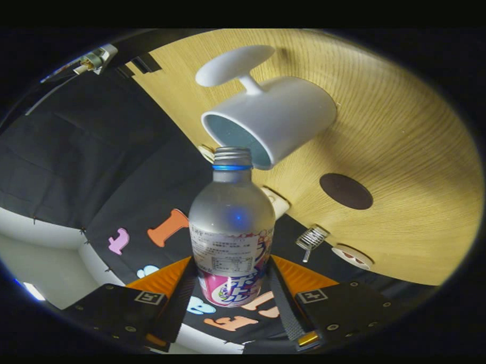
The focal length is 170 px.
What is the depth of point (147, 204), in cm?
77.8
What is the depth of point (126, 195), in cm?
79.4
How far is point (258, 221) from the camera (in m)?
0.104
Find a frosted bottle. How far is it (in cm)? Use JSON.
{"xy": [232, 224], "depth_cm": 10.0}
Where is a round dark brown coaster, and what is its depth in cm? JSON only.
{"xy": [346, 191], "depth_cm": 19.0}
